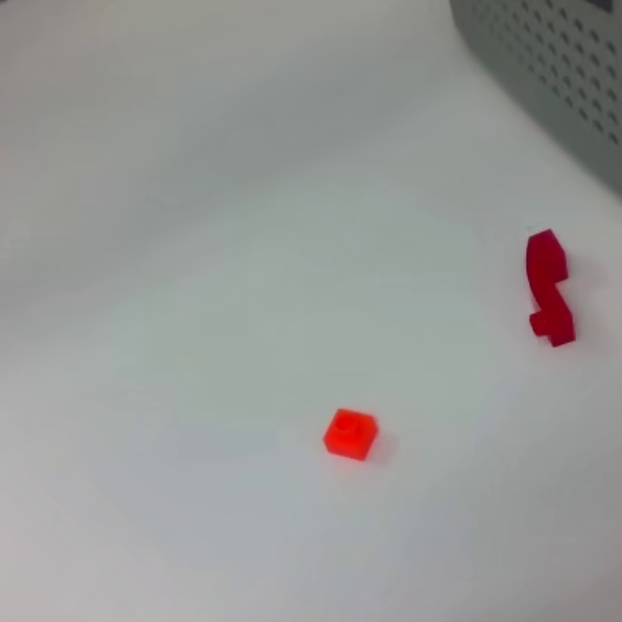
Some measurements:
If the curved block at x=545, y=289 had to be moved to sit on the centre marker, should it go left or right? -> left
If this photo were printed as a transparency, would the curved block at x=545, y=289 appear on the left or right when viewed face-down? -> left
